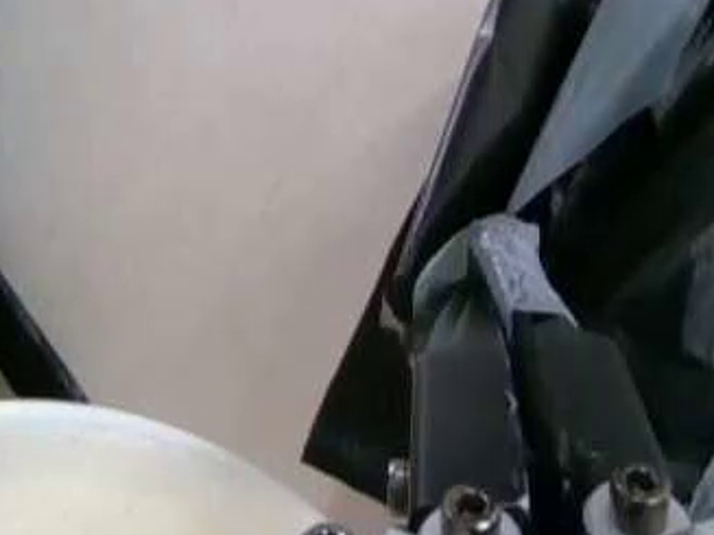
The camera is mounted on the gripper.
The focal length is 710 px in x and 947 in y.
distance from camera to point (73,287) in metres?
0.646 m.
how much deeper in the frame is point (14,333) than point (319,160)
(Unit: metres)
0.149 m.
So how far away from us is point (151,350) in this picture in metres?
0.601 m.
